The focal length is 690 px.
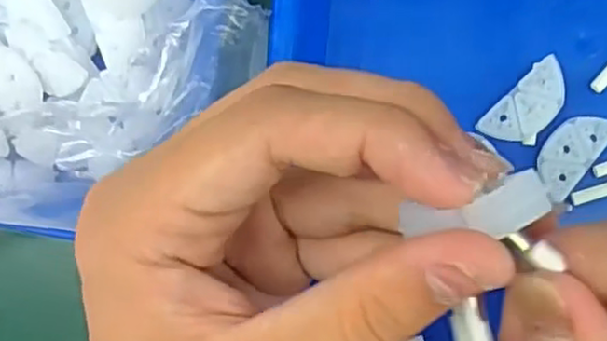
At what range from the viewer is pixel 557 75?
0.27 meters

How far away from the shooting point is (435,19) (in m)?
0.29

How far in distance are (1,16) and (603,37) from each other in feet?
0.81

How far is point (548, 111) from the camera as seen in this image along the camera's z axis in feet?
0.88

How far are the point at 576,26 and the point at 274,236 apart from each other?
0.17 m

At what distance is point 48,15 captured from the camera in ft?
0.98

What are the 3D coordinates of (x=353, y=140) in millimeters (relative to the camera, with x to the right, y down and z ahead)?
(10, -6, 139)

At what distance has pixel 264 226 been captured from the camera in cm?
18.2

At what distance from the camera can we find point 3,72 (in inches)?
11.63

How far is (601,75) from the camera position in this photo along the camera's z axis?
0.28m

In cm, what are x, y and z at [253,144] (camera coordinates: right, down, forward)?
(-1.0, -0.5, 14.4)

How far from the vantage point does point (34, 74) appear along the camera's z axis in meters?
0.30

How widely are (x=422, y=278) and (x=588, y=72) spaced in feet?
0.60

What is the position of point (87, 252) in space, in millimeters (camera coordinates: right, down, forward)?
(-48, 19, 158)

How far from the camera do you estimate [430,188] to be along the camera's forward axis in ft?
0.44
